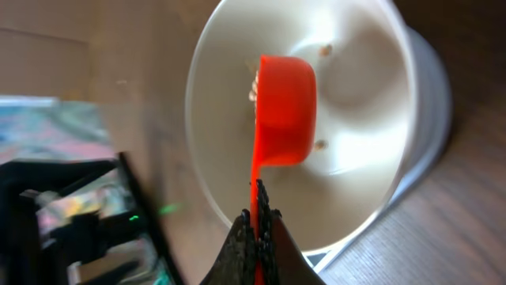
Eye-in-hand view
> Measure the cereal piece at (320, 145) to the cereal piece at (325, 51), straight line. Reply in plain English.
Close to 7.1 cm.
